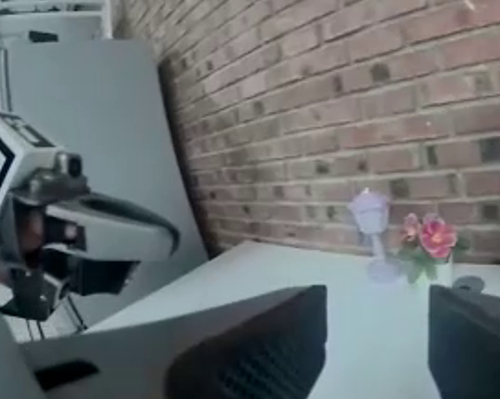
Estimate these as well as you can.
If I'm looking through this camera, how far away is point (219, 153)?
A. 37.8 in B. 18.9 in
A

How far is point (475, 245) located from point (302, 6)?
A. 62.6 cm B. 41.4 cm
A

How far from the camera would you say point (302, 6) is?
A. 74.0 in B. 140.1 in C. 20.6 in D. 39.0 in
C

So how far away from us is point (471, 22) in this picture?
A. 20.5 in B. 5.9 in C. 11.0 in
C

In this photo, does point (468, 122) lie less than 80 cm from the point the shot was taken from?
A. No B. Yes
B

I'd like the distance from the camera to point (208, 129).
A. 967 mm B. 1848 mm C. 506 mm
A

